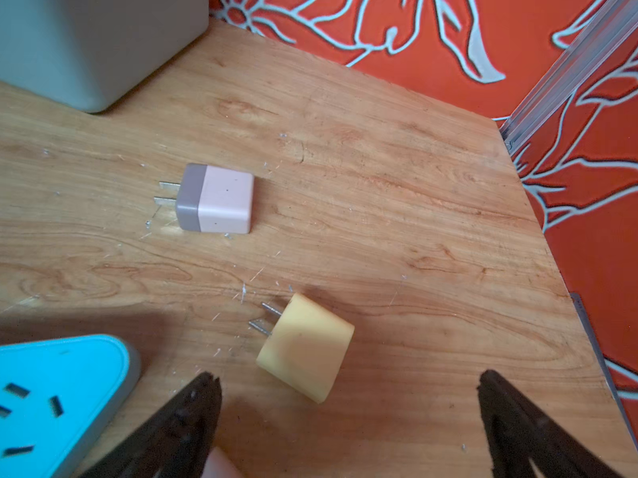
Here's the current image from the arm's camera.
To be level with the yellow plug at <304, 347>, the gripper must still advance 4 cm.
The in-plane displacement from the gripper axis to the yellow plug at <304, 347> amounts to 2 cm to the left and 3 cm down.
